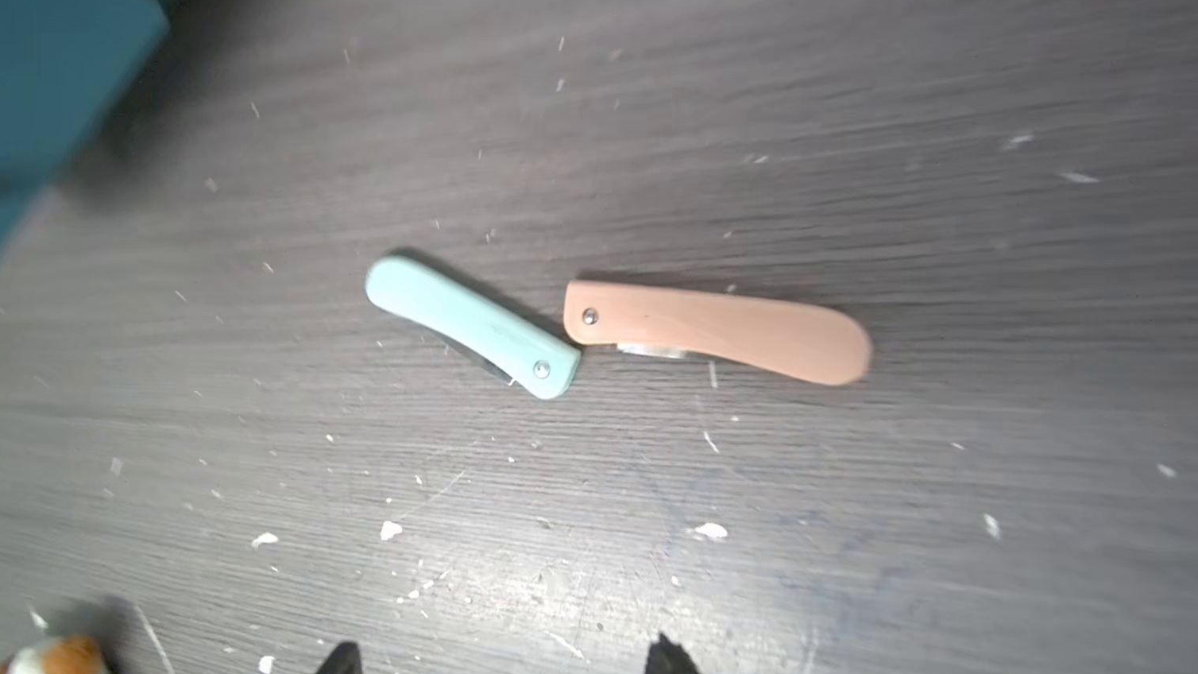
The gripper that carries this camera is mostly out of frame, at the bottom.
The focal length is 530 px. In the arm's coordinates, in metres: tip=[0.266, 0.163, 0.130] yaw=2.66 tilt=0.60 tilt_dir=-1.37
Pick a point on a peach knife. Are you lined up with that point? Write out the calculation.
Peach knife: at (716, 334)
Where the gripper would land if lowered vertically: (644, 505)
Offset right in the picture ≈ 0.026 m
Offset up in the picture ≈ 0.060 m
Picture right, in the arm's axes = (cos(yaw), sin(yaw)) = (cos(2.66), sin(2.66)) = (-0.886, 0.463)
Picture up, in the arm's axes = (-sin(yaw), cos(yaw)) = (-0.463, -0.886)
Move = offset right × picture right + offset up × picture up = 0.026 × (-0.886, 0.463) + 0.060 × (-0.463, -0.886) = (-0.051, -0.041) m
Goal = tip + move = (0.266, 0.163) + (-0.051, -0.041) = (0.215, 0.122) m
Length of the move = √((-0.051)² + (-0.041)²) = 0.065 m
Lined up (within 0.02 m)? 0.065 ≥ 0.02, so no
